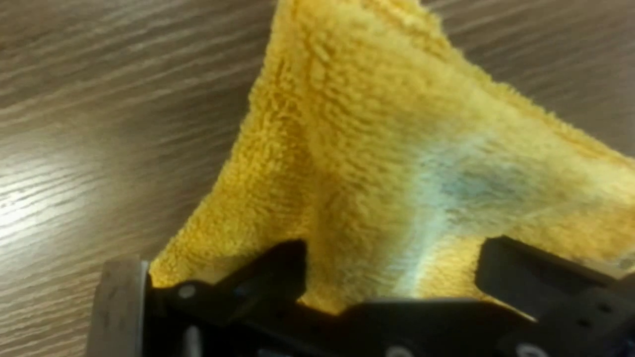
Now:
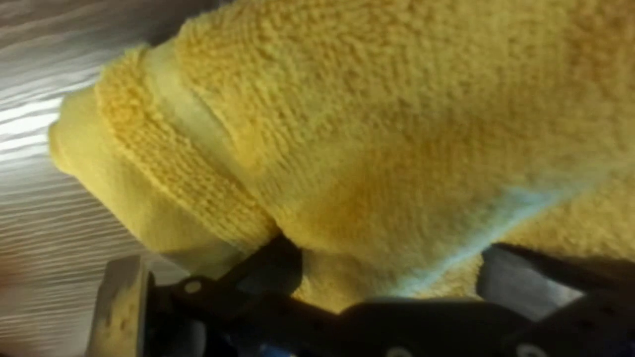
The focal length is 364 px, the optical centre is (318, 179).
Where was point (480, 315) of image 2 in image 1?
on the gripper
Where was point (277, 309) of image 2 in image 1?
on the gripper
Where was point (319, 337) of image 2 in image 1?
on the gripper
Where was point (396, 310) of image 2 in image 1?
on the gripper
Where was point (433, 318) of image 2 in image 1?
on the gripper
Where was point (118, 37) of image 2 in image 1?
out of view
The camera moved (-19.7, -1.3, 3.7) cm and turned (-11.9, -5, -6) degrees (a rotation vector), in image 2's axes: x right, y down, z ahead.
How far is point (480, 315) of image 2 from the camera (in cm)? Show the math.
Match in image 1: it moves with the camera, so can't triangulate
Estimated depth ~ 8.4 cm
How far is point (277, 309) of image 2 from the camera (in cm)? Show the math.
Match in image 1: it moves with the camera, so can't triangulate
Estimated depth ~ 8.6 cm
